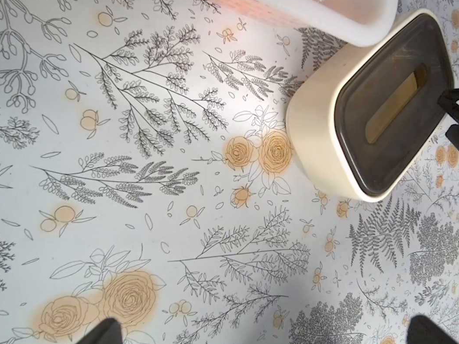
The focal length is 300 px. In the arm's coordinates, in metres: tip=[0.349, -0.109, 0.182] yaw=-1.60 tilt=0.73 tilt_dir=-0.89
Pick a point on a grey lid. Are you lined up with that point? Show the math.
Grey lid: at (406, 72)
Spot straight below the gripper: (143, 228)
Gap right in the picture ≈ 0.232 m
Gap up in the picture ≈ 0.131 m
Picture right, in the arm's axes = (cos(yaw), sin(yaw)) = (cos(-1.60), sin(-1.60)) = (-0.029, -1.000)
Picture up, in the arm's axes = (-sin(yaw), cos(yaw)) = (1.000, -0.029)
Move = gap right · picture right + gap up · picture up = 0.232 · (-0.029, -1.000) + 0.131 · (1.000, -0.029) = (0.124, -0.236) m
Goal = tip + move = (0.349, -0.109) + (0.124, -0.236) = (0.473, -0.345) m
Distance to move = √(0.124² + (-0.236)²) = 0.267 m
Lined up (within 0.02 m)? 0.267 ≥ 0.02, so no
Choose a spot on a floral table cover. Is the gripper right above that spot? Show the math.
Floral table cover: at (74, 180)
Spot straight below the gripper: (143, 228)
Gap right in the picture ≈ -0.045 m
Gap up in the picture ≈ 0.038 m
Picture right, in the arm's axes = (cos(yaw), sin(yaw)) = (cos(-1.60), sin(-1.60)) = (-0.029, -1.000)
Picture up, in the arm's axes = (-sin(yaw), cos(yaw)) = (1.000, -0.029)
Move = gap right · picture right + gap up · picture up = -0.045 · (-0.029, -1.000) + 0.038 · (1.000, -0.029) = (0.039, 0.044) m
Goal = tip + move = (0.349, -0.109) + (0.039, 0.044) = (0.388, -0.065) m
Distance to move = √(0.039² + 0.044²) = 0.059 m
Lined up (within 0.02 m)? 0.059 ≥ 0.02, so no
